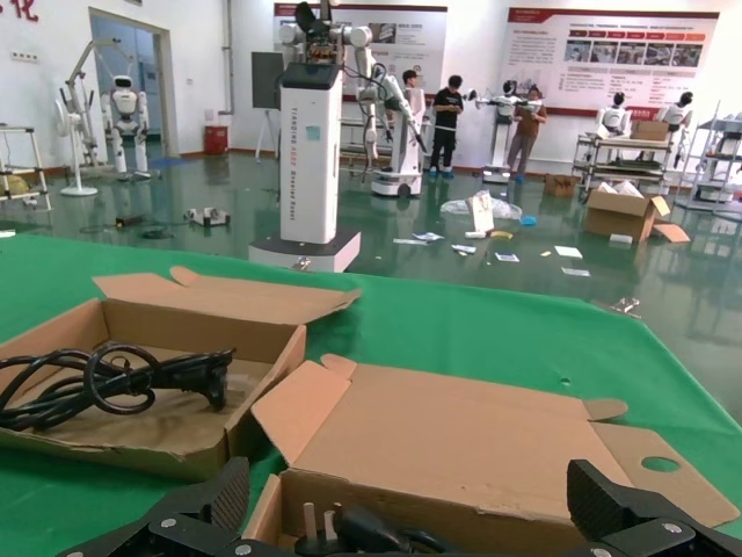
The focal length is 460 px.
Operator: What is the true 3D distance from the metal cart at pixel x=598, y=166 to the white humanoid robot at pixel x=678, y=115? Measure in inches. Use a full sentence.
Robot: Measured point to point, the metal cart at pixel x=598, y=166 and the white humanoid robot at pixel x=678, y=115 are 51.2 inches apart.
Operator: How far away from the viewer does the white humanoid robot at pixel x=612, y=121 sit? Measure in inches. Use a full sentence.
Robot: Relative to the camera, the white humanoid robot at pixel x=612, y=121 sits at a depth of 248.8 inches.
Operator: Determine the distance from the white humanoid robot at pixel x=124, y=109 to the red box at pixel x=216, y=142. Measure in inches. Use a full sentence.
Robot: The vector from the white humanoid robot at pixel x=124, y=109 to the red box at pixel x=216, y=142 has a length of 61.1 inches.
